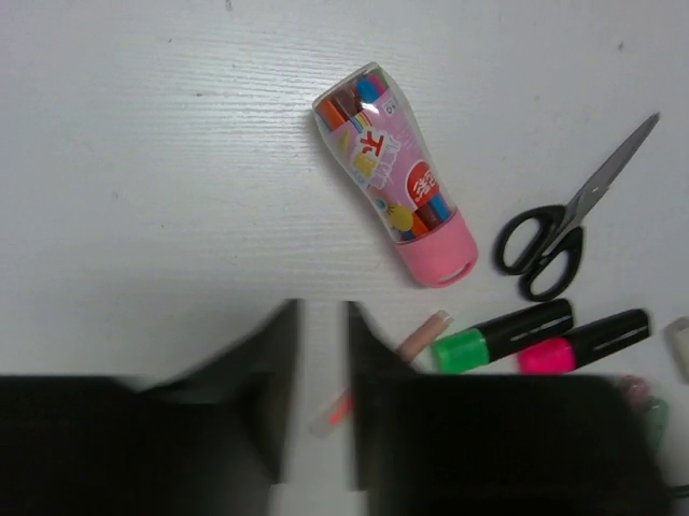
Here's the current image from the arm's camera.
From where this photo was taken, how far away is the spot at pixel (x=587, y=278)? Use inches. Just the number.
12.0

Could you estimate how far the spot at pixel (x=111, y=59) is from the camera? Use inches. Just the number.
9.0

Distance between the spot at pixel (x=640, y=231) and the spot at pixel (x=111, y=59) please
Use inches. Just the number.
14.4

What's the distance to the spot at pixel (x=640, y=231) from the camera position? Use inches. Just the number.
12.1

If you stretched a string from the spot at pixel (x=242, y=186) straight to the spot at pixel (x=305, y=453), how long would it be? Use inches. Just the number.
7.2

At what distance from the camera does the spot at pixel (x=242, y=186) appear? Use inches. Just the number.
9.9

